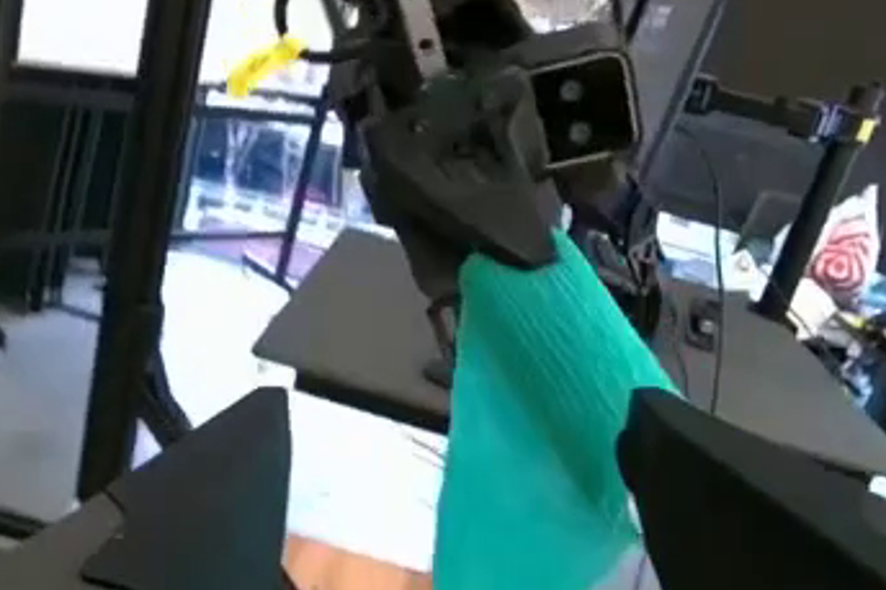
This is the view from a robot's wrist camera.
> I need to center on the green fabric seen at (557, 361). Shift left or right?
right
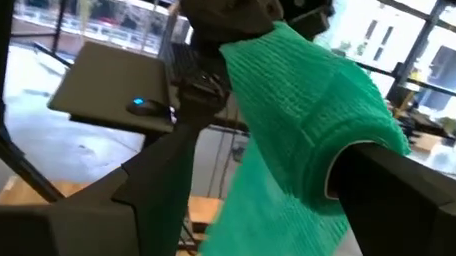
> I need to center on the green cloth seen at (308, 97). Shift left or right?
right
